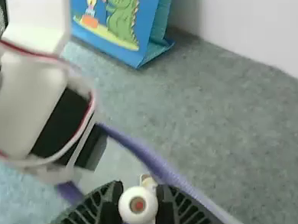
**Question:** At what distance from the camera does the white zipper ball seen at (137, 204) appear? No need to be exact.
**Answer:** ~12 centimetres

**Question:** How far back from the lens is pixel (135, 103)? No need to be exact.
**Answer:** ~48 centimetres

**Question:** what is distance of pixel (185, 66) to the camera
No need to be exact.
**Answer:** ~52 centimetres

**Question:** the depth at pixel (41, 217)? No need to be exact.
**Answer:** ~37 centimetres

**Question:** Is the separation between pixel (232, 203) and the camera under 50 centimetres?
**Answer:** yes

